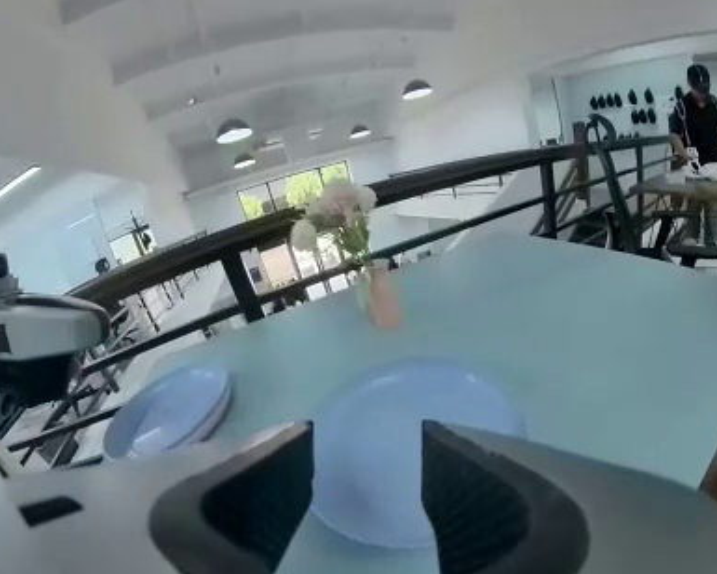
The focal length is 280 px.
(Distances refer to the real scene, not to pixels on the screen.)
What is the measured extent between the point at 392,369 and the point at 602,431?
0.901ft

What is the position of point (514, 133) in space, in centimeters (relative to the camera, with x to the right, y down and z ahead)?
(270.0, -268.1, 413.4)

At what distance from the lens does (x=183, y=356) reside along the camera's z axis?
672 millimetres

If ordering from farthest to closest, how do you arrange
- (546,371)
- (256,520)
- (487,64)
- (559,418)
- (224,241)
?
1. (487,64)
2. (224,241)
3. (546,371)
4. (559,418)
5. (256,520)

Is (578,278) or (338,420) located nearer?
(338,420)

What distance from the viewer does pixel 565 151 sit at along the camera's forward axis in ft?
3.689

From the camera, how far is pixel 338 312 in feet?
2.239

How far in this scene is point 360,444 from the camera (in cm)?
30.9

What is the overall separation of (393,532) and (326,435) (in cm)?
14.4

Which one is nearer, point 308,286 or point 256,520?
point 256,520

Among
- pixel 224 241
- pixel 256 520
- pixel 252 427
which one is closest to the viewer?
pixel 256 520

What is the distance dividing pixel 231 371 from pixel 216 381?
70 mm

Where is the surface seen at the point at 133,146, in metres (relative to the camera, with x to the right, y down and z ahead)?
(-3.497, -2.173, 3.425)

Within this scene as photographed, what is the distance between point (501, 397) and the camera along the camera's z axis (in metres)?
0.283

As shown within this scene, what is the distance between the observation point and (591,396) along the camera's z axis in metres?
0.267

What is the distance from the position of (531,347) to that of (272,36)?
16.299 ft

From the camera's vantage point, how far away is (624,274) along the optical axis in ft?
1.529

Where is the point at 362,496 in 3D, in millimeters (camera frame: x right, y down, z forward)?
(3, 213, 246)

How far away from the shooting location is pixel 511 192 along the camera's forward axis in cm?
286.9

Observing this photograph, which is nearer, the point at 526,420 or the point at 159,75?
the point at 526,420

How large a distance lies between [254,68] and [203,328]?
485.7 cm

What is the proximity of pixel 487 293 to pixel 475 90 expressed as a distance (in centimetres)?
560.5

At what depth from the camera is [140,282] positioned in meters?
0.697
